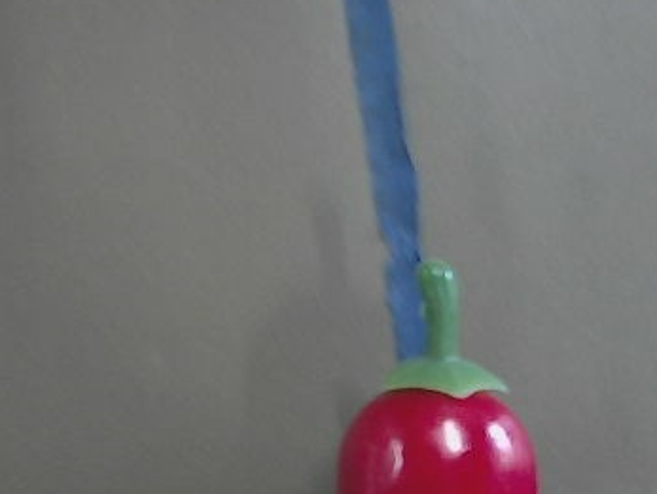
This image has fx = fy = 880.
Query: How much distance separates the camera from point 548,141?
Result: 7.6 inches.
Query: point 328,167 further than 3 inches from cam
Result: Yes.
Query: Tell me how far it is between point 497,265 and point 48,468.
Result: 4.0 inches.
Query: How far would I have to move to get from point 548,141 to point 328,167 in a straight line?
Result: 1.9 inches.
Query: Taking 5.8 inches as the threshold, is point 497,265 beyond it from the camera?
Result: Yes.
